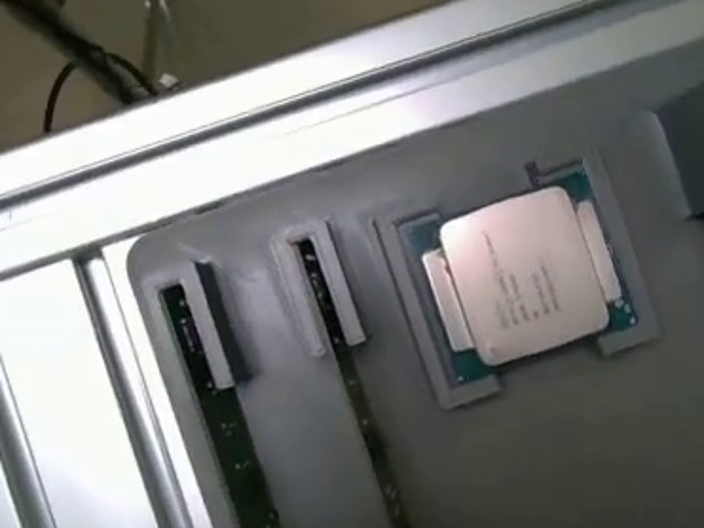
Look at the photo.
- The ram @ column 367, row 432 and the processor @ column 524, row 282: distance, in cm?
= 6.2
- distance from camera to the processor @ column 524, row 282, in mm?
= 203
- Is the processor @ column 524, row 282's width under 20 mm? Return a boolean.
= false
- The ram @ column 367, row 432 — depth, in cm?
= 21.6
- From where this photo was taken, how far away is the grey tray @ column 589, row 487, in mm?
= 216
